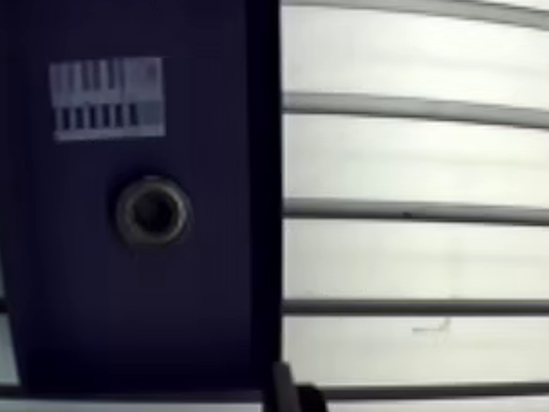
The white barcode label at pixel (107, 91): how long? Give it in mm. Just the number.
Answer: 51
Depth of the white barcode label at pixel (107, 91) from the viewer? Give it in mm. Just the number.
Answer: 295
